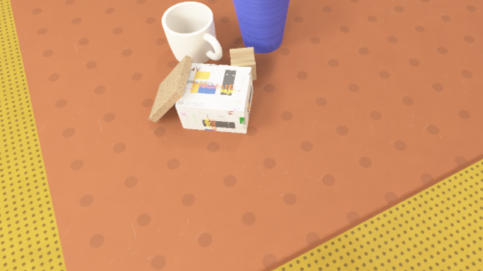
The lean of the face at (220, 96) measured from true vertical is 90 degrees.
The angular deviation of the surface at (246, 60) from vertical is 89 degrees.
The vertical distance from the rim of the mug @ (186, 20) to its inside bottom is 5.3 centimetres.
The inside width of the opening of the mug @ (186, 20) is 6.4 centimetres.
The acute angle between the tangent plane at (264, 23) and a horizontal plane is 83 degrees.
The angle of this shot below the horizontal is 57 degrees.
